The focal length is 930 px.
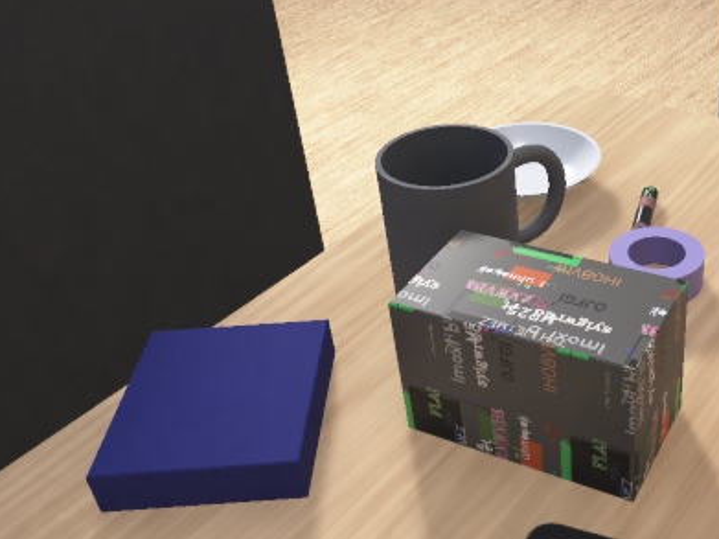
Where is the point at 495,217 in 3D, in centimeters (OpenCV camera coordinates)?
(6.9, -2.6, 46.4)

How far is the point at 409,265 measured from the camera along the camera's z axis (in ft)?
1.589

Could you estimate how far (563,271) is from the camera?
0.397m

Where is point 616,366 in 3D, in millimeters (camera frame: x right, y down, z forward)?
(97, 37, 343)

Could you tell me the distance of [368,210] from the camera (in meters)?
2.423

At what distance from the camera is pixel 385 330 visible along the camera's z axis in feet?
1.656

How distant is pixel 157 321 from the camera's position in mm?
976

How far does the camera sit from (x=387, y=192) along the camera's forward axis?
46.9 centimetres

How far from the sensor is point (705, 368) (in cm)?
43.8

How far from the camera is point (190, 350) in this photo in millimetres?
479

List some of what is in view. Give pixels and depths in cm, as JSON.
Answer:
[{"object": "mug", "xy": [460, 205], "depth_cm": 45.2}, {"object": "box", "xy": [217, 418], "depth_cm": 43.4}]
